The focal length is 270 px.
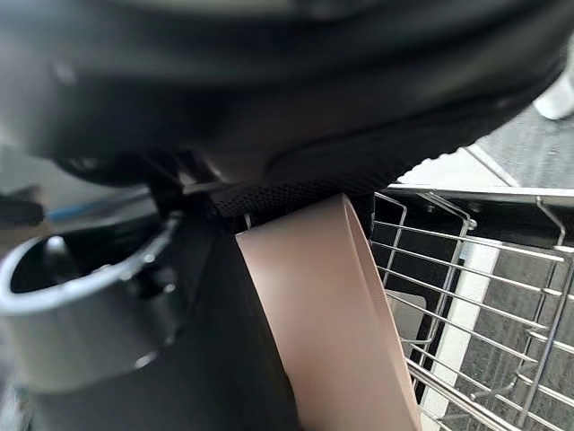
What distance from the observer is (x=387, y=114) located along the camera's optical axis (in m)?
0.061

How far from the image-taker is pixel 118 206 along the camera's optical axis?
5.7 cm

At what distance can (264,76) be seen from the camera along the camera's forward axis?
4.9 centimetres

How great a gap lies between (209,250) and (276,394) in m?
0.045

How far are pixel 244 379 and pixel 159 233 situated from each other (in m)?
0.040

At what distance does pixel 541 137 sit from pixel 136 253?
2.451 ft

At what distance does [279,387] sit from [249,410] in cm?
1.4

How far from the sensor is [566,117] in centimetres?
51.2

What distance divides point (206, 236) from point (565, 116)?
2.452 feet

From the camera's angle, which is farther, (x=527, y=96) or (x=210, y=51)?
(x=527, y=96)

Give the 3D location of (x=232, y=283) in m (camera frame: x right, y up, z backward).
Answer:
(-0.013, -0.015, -0.068)

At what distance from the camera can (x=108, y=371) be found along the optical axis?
52 mm

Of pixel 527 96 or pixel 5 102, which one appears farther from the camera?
pixel 527 96

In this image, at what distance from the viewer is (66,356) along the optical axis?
51 millimetres

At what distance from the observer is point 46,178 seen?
5.3 cm

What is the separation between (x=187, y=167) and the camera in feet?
0.199

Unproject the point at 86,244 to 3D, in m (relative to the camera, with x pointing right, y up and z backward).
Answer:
(-0.042, -0.004, -0.057)

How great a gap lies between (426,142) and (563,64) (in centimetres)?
3.3

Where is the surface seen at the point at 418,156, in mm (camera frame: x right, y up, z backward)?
(40, 20, -81)

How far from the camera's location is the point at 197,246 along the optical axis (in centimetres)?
6.1
